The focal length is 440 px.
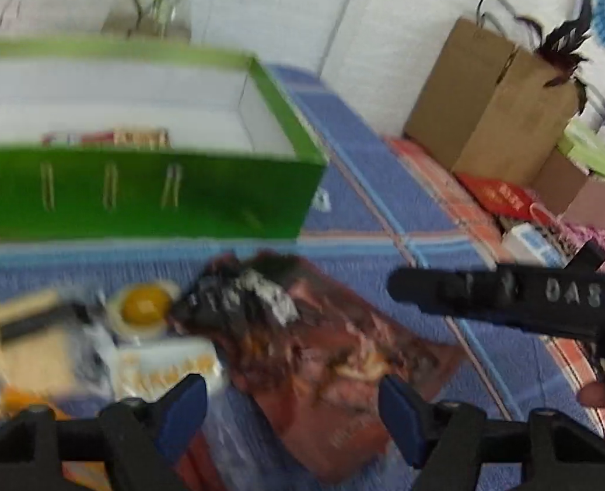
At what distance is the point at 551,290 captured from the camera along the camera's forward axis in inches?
5.50

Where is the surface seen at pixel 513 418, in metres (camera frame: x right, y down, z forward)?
(0.142, 0.113, 0.249)

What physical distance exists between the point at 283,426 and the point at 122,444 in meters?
0.12

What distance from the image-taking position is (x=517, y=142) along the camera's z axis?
706 millimetres

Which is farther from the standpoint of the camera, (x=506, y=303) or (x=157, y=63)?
(x=157, y=63)

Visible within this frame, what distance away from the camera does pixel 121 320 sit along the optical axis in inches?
8.28

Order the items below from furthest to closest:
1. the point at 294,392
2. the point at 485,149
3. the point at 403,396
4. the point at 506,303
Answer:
the point at 485,149 > the point at 294,392 > the point at 506,303 > the point at 403,396

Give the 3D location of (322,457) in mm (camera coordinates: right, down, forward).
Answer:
(9, 94, 177)

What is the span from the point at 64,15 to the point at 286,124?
390 mm

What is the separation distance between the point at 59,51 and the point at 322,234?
299 mm

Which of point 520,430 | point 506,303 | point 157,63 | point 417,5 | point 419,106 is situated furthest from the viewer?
point 419,106

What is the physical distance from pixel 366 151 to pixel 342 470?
1.202 ft

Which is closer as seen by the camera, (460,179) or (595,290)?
(595,290)

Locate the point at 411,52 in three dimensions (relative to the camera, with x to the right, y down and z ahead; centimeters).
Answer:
(18.8, -34.0, 69.0)

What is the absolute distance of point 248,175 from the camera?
0.26m

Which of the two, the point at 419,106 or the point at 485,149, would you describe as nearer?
the point at 485,149

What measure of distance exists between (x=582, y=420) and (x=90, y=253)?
36.8cm

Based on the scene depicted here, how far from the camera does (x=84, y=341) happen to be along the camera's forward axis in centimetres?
18.1

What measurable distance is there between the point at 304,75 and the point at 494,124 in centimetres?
32.2

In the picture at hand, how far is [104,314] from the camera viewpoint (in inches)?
8.05

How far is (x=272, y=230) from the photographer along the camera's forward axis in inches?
11.60

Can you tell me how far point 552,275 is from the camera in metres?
0.14

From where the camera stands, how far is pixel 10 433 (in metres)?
0.07
